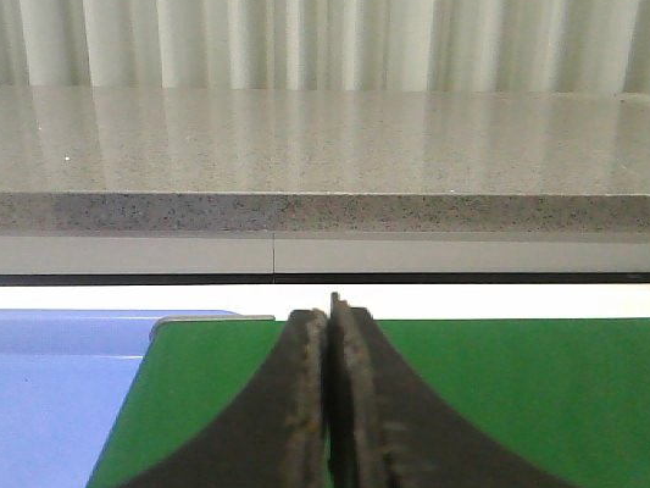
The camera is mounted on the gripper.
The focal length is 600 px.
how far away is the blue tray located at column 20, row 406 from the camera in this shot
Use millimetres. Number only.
418

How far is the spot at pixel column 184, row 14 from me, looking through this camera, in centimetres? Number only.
103.9

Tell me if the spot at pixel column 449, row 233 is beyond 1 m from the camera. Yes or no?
No

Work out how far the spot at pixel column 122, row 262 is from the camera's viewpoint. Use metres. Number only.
0.586

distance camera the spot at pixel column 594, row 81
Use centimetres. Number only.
106.7

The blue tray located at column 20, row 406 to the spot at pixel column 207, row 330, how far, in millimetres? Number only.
149

